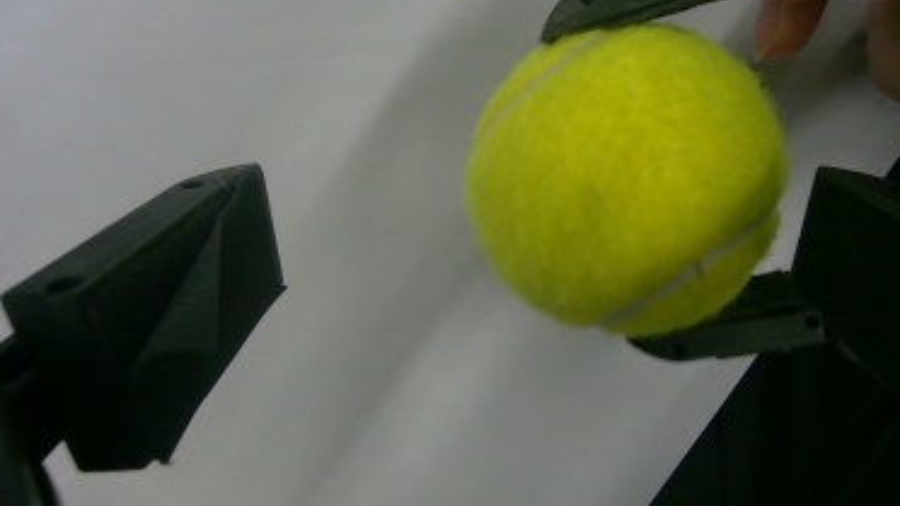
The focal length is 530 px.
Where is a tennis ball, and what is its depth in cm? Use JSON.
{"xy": [627, 161], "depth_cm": 9.7}
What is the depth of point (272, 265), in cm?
8.9
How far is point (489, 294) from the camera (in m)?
0.181
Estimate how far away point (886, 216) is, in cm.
7.2
